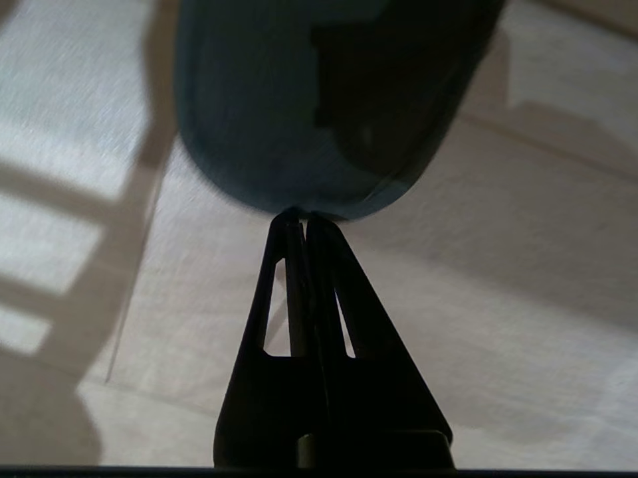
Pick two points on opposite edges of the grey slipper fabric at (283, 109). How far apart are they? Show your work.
True size ≈ 12.0 cm
Opposite edges: (177, 109), (456, 109)
Size in the image = 456 - 177 = 279 px
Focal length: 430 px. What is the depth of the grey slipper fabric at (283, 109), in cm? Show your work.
Depth = focal length · true size / size in the image = 430 · 12.0 / 279 = 18.5 cm
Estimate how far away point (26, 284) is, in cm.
21.7
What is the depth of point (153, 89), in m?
0.19
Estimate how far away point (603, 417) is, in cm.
22.8
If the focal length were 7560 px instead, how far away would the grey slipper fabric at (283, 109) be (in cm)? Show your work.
Depth = focal length · true size / size in the image = 7560 · 12.0 / 279 = 325.2 cm
